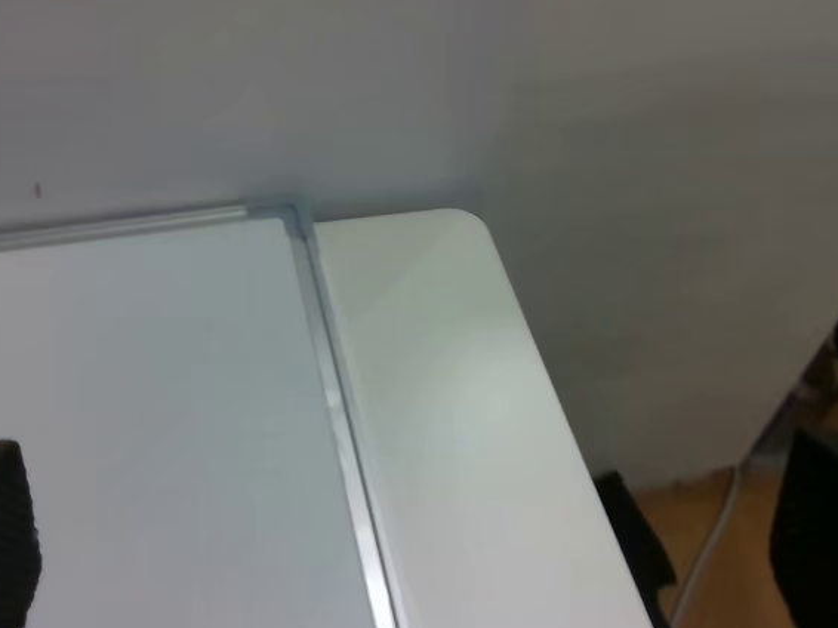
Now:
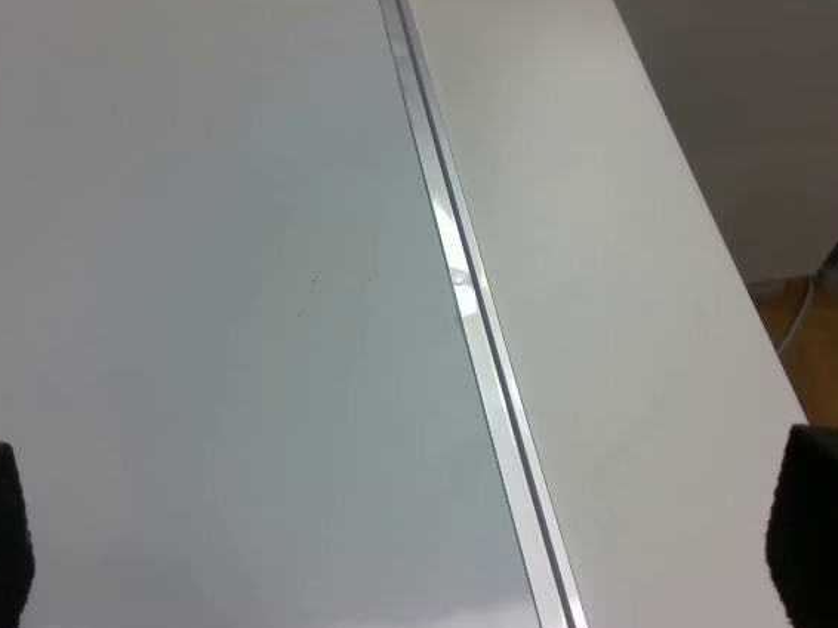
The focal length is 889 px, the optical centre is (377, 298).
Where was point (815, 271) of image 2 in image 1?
[739, 461]
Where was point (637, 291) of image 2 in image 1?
out of view
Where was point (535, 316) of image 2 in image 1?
out of view
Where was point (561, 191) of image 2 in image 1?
[491, 556]
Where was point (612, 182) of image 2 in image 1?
[537, 543]
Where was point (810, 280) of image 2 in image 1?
[735, 469]
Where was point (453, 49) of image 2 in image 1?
[382, 392]
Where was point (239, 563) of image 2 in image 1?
out of view
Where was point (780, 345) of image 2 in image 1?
[713, 535]
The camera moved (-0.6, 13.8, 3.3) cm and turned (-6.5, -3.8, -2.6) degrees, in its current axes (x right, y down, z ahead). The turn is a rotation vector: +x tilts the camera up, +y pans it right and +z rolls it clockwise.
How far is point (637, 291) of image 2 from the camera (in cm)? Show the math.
Same point in image 1: out of view, so can't triangulate
Estimated depth ≈ 41.0 cm
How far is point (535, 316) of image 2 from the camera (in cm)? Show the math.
Same point in image 1: out of view, so can't triangulate
Estimated depth ≈ 40.1 cm
